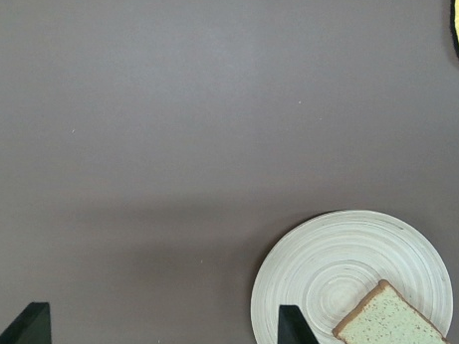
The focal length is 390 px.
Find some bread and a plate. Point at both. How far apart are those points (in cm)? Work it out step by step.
Bread: at (396, 340), depth: about 56.3 cm
Plate: at (323, 266), depth: about 58.4 cm
Offset across the image: about 14.6 cm
Depth offset = 58.4 - 56.3 = 2.1 cm
Distance = sqrt(offset across the image^2 + depth offset^2) = sqrt(14.6^2 + 2.1^2) = 14.8 cm
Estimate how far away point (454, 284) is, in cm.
59.6
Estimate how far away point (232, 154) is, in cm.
57.7
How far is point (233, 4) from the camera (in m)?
0.550
